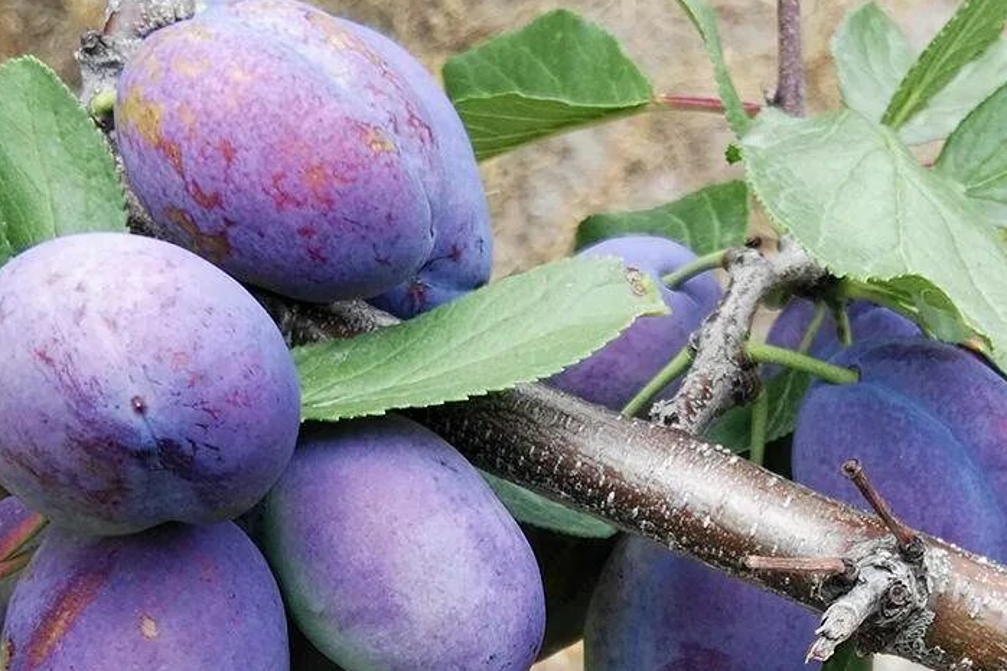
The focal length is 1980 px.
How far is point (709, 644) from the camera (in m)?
0.312
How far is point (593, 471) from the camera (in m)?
0.263
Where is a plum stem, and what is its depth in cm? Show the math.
Pixel: (799, 362)
Edges: (745, 347), (859, 380)
Size in the image = sqrt((859 - 745)^2 + (380 - 347)^2) = 119 px
True size ≈ 1.8 cm
Depth = focal length * true size / size in the image = 1980 * 1.8 / 119 = 29.9 cm
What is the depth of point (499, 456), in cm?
27.1
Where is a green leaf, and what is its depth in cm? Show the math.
Pixel: (478, 341)
Edges: (305, 396), (654, 286)
Size in the image = sqrt((654 - 305)^2 + (396 - 286)^2) = 366 px
True size ≈ 4.8 cm
Depth = focal length * true size / size in the image = 1980 * 4.8 / 366 = 26.0 cm
